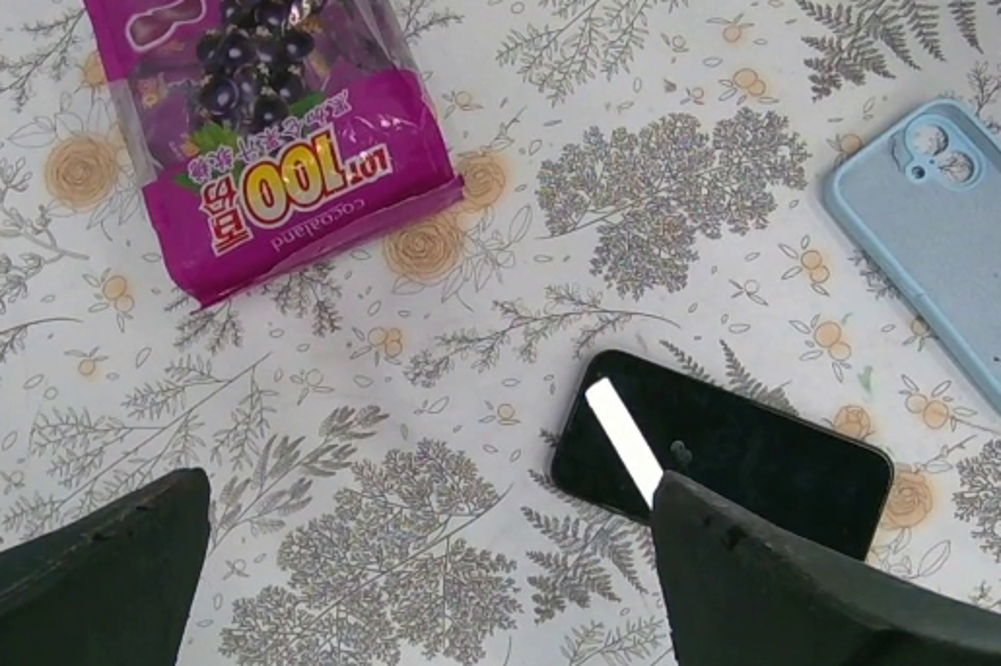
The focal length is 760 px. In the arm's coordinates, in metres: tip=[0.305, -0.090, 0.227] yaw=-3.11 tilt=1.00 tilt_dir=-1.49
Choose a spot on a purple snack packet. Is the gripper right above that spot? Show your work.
Purple snack packet: pixel (282, 131)
Where the gripper would land: (461, 490)
Error right in the image ≈ -0.072 m
Error up in the image ≈ 0.142 m
Image right, in the arm's axes = (cos(yaw), sin(yaw)) = (cos(-3.11), sin(-3.11)) = (-1.000, -0.032)
Image up, in the arm's axes = (-sin(yaw), cos(yaw)) = (0.032, -1.000)
Move = error right * image right + error up * image up = -0.072 * (-1.000, -0.032) + 0.142 * (0.032, -1.000) = (0.077, -0.140) m
New position = tip + move = (0.305, -0.090) + (0.077, -0.140) = (0.382, -0.230) m
Distance to move = sqrt(0.077^2 + (-0.140)^2) = 0.160 m
Lined up (within 0.02 m)? 0.160 >= 0.02, so no
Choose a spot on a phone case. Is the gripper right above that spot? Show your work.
Phone case: pixel (933, 199)
Where the gripper would land: (461, 490)
Error right in the image ≈ 0.223 m
Error up in the image ≈ 0.139 m
Image right, in the arm's axes = (cos(yaw), sin(yaw)) = (cos(-3.11), sin(-3.11)) = (-1.000, -0.032)
Image up, in the arm's axes = (-sin(yaw), cos(yaw)) = (0.032, -1.000)
Move = error right * image right + error up * image up = 0.223 * (-1.000, -0.032) + 0.139 * (0.032, -1.000) = (-0.219, -0.146) m
New position = tip + move = (0.305, -0.090) + (-0.219, -0.146) = (0.086, -0.236) m
Distance to move = sqrt((-0.219)^2 + (-0.146)^2) = 0.263 m
Lined up (within 0.02 m)? 0.263 >= 0.02, so no
